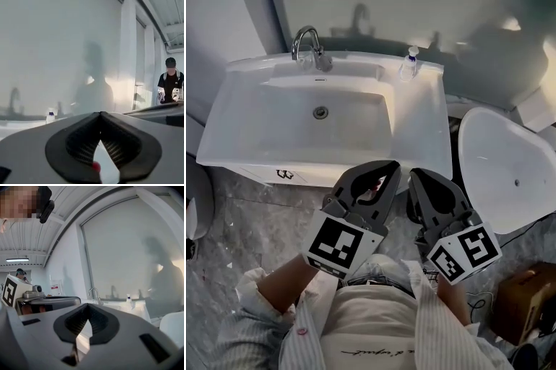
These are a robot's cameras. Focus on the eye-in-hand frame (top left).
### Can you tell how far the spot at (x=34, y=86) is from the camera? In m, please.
0.643m.

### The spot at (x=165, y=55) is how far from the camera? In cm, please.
247.1cm.

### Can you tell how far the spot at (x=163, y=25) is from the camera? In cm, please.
169.7cm.

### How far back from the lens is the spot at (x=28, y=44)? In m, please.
0.552m.

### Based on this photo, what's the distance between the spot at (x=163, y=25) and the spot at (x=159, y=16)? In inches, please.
12.3in.

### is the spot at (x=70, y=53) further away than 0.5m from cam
Yes.

